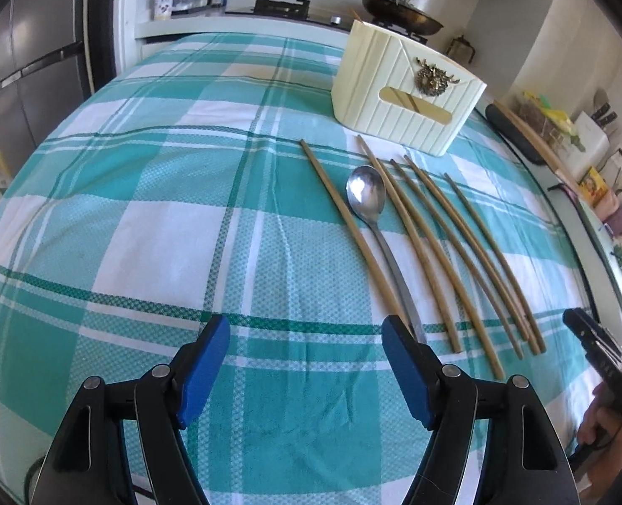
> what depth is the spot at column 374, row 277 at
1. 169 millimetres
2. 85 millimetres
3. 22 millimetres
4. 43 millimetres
1
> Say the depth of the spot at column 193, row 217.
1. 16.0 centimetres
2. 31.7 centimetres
1
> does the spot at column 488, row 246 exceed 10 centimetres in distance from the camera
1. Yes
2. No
1
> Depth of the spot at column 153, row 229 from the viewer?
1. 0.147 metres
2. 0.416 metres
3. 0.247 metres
1
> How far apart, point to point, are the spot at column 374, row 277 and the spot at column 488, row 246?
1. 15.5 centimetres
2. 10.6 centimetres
1
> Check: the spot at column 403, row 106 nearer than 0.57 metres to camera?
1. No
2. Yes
2
